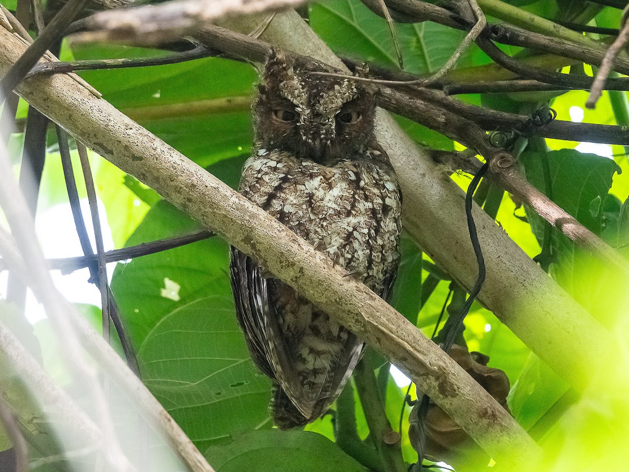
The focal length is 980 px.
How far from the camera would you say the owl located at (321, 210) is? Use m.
Its depth is about 0.525 m.
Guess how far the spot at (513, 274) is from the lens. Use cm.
Maybe 47.1 cm.
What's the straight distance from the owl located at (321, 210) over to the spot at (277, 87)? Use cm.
About 7.3 cm.
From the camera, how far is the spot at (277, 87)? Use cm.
I'd estimate 53.9 cm.
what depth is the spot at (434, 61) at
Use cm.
58.4 cm, roughly.
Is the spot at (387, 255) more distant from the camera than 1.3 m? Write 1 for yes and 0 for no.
0
